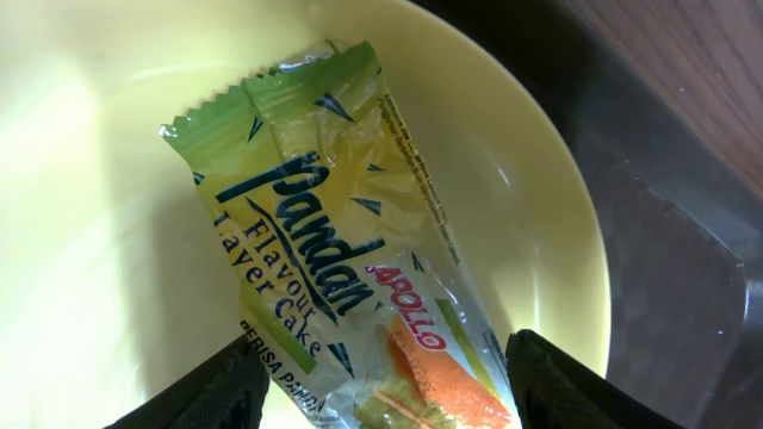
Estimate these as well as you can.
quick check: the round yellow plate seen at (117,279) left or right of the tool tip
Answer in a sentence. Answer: To line up with the round yellow plate seen at (117,279), the gripper must shift left.
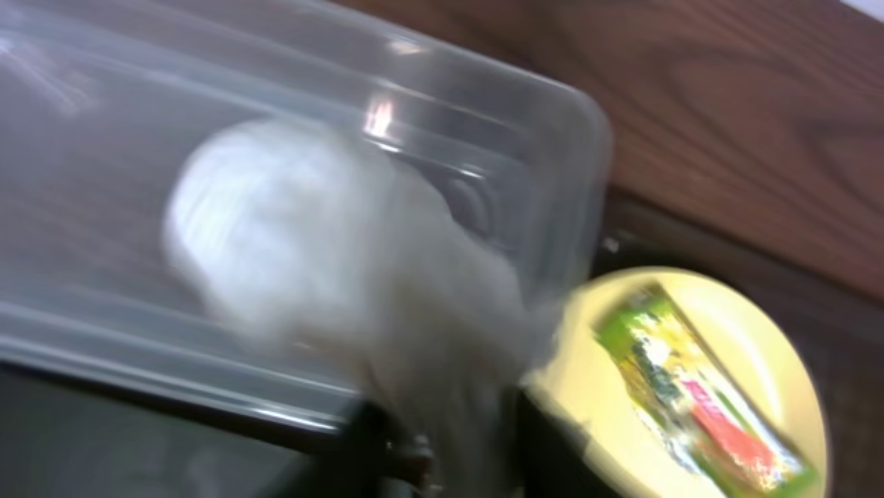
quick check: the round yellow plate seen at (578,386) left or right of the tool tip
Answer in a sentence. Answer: To line up with the round yellow plate seen at (578,386), the gripper must shift right.
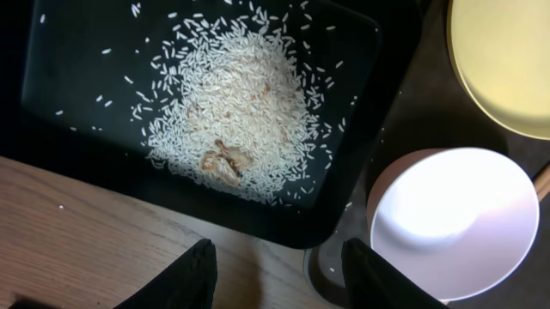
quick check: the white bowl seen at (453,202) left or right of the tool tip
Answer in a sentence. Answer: To line up with the white bowl seen at (453,202), the gripper must shift right.
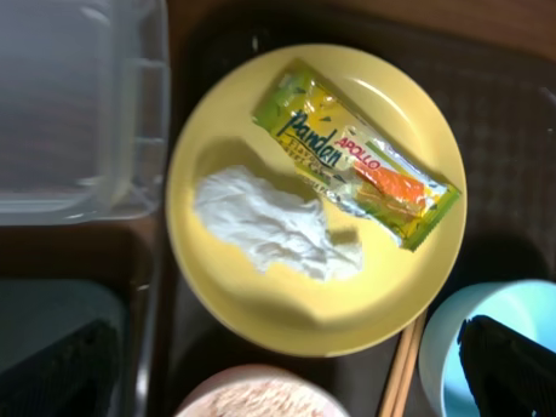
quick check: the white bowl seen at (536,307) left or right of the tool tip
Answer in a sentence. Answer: To line up with the white bowl seen at (536,307), the gripper must shift right.
